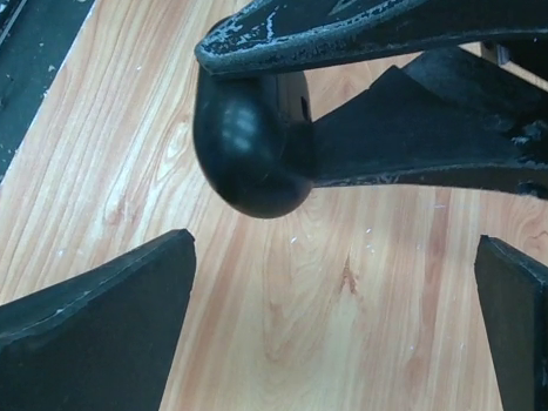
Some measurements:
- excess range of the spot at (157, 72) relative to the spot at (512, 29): 23.2 cm
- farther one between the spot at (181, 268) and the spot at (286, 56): the spot at (181, 268)
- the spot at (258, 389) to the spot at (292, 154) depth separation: 16.4 cm
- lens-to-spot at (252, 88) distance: 12.5 cm
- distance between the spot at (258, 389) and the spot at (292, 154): 20.2 cm
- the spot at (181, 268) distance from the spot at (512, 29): 10.4 cm
